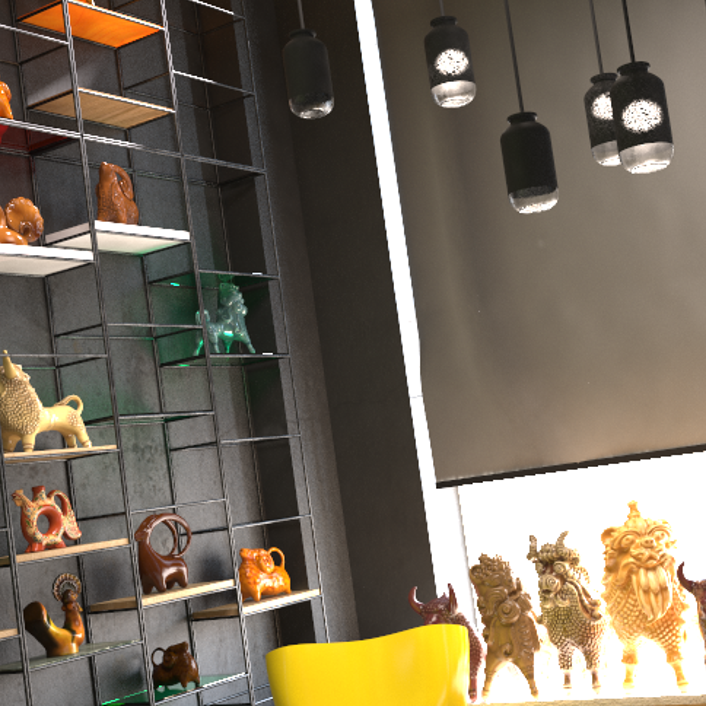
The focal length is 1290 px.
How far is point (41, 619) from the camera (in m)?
4.28
